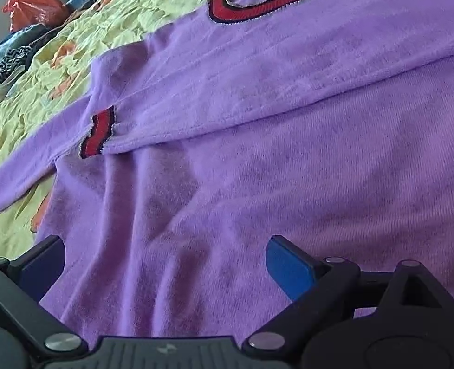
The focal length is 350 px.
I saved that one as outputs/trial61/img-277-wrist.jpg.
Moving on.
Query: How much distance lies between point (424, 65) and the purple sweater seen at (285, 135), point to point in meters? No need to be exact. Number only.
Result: 0.10
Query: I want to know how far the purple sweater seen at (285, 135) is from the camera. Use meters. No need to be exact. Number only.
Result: 0.21
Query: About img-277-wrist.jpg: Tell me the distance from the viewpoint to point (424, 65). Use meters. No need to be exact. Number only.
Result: 0.18
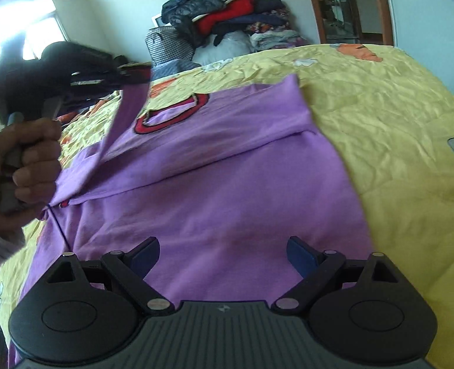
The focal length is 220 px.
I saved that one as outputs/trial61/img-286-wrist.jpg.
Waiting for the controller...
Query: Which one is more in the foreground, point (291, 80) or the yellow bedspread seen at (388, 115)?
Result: yellow bedspread seen at (388, 115)
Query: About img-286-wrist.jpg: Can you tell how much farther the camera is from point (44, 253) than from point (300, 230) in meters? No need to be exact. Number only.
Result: 0.09
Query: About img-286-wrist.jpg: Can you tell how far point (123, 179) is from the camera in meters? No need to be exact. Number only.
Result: 0.29
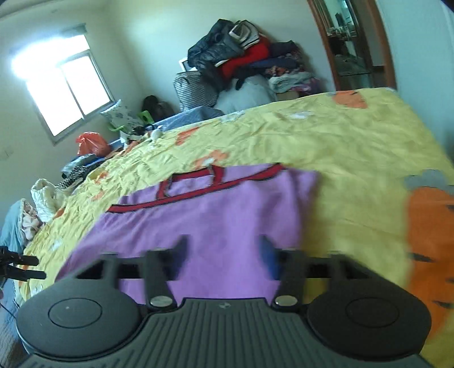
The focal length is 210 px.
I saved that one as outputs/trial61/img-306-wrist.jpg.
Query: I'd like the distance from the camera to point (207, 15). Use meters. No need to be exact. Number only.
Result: 1.87
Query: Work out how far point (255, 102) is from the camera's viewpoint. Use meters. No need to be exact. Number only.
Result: 1.84
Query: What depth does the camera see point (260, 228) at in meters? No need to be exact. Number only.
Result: 0.28
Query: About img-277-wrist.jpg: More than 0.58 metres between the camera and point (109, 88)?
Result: no
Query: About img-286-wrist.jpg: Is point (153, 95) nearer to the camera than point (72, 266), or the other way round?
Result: point (72, 266)
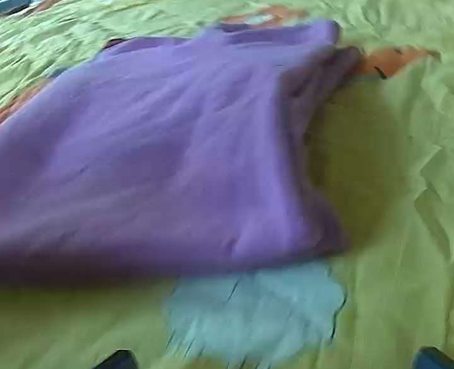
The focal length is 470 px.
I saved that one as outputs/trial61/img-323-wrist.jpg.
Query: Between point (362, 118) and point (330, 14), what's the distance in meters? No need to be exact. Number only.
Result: 0.25
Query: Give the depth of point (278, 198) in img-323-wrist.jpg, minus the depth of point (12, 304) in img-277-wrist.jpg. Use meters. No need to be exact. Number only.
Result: 0.14
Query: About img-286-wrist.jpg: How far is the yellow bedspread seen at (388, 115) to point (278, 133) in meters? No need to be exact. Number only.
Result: 0.15
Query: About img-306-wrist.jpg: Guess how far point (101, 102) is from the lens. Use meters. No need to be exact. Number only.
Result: 2.35
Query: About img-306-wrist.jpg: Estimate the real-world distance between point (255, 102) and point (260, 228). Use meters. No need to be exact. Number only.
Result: 1.81
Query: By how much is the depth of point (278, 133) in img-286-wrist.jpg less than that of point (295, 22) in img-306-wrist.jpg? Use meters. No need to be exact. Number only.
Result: 1.36
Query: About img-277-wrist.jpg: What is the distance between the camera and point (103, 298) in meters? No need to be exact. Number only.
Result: 0.21
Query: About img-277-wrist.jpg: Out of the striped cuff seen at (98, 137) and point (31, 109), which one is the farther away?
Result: point (31, 109)
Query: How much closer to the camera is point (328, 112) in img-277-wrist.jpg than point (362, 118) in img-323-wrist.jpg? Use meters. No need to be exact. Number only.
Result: 0.09
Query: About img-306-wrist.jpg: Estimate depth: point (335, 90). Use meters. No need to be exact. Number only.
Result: 1.95
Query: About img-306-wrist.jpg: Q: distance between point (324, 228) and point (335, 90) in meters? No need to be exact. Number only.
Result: 2.36
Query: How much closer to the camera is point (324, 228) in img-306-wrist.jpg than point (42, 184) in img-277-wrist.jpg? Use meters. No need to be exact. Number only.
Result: 0.13
